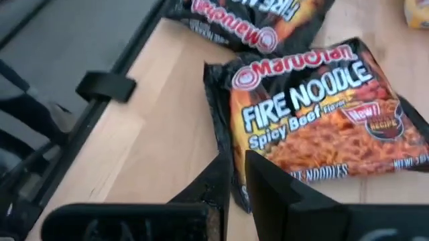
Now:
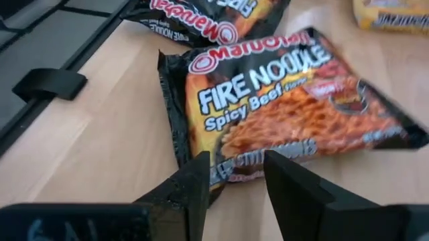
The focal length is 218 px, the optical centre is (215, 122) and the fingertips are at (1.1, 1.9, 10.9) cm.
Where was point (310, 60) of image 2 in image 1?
[351, 80]
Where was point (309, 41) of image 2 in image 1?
[351, 58]
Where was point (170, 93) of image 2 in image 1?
[215, 105]
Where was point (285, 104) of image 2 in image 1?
[322, 127]
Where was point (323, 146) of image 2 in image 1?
[354, 170]
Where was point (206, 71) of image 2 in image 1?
[249, 88]
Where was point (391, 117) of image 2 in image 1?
[423, 145]
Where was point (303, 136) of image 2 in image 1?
[337, 161]
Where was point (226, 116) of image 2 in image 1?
[267, 135]
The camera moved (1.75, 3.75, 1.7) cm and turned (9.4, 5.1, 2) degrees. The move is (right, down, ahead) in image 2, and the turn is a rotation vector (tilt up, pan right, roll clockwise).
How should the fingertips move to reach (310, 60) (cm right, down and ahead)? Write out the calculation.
Match in image 1: (351, 80)
Lens distortion: small
Without the rotation = (351, 80) rotated by (-9.4, -5.1, -2) degrees = (322, 113)
Disparity in y = 113 - 60 = 53 px
Pixels from centre = 113 - 122 = -9 px
Depth = (focal length * move down - pixels from centre * move ahead) / disparity = (218 * 3.75 - (-9) * 1.7) / 53 = (817.5 - (-15.3)) / 53 = 832.8 / 53 = 15.7 cm
Right of the camera = (x - centre x) * depth / focal length = (310 - 215) * 15.7 / 218 = 6.8 cm
Down from the camera = (y - centre y) * depth / focal length = (60 - 122) * 15.7 / 218 = -4.5 cm
From the fingertips = (right, down, depth) - fingertips = (6.8, -4.5, 15.7) - (1.1, 1.9, 10.9) = (5.7, -6.4, 4.8) cm
Between the fingers? no
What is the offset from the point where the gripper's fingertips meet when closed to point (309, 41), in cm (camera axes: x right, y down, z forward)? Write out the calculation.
Match in image 1: (351, 58)
Lens distortion: small
Without the rotation = (351, 58) rotated by (-9.4, -5.1, -2) degrees = (320, 94)
Disparity in y = 94 - 41 = 53 px
Pixels from centre = 94 - 122 = -28 px
Depth = (focal length * move down - pixels from centre * move ahead) / disparity = (218 * 3.75 - (-28) * 1.7) / 53 = (817.5 - (-47.6)) / 53 = 865.1 / 53 = 16.3 cm
Right of the camera = (x - centre x) * depth / focal length = (309 - 215) * 16.3 / 218 = 7.0 cm
Down from the camera = (y - centre y) * depth / focal length = (41 - 122) * 16.3 / 218 = -6.1 cm
From the fingertips = (right, down, depth) - fingertips = (7.0, -6.1, 16.3) - (1.1, 1.9, 10.9) = (5.9, -8.0, 5.4) cm
Between the fingers? no
